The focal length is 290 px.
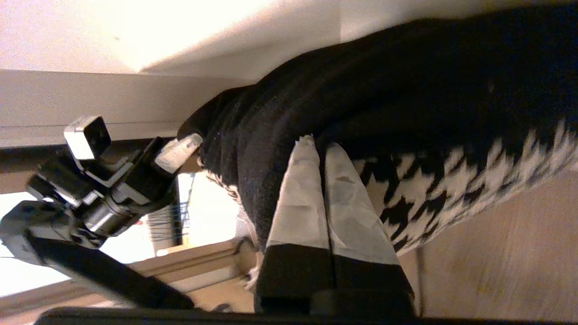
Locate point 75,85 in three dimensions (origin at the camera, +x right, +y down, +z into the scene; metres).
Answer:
(-0.347, -0.124, 0.466)

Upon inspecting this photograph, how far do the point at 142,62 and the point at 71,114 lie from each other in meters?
0.14

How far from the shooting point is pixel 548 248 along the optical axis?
1.441ft

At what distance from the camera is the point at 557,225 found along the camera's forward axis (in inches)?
16.76

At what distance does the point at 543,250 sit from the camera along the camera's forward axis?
445mm

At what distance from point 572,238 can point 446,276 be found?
0.779 ft

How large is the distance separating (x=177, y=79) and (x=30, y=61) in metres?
0.21

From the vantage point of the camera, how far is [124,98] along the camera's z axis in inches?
19.96

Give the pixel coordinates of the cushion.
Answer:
(406, 67)

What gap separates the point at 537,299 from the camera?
462 mm

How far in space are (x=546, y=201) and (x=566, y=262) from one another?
93mm

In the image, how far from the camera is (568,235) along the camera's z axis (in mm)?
417

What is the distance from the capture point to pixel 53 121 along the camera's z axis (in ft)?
1.53

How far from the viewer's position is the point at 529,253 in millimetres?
462

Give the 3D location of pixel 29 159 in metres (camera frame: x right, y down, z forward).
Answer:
(-0.525, -0.006, 0.579)

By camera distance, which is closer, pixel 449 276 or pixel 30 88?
pixel 30 88
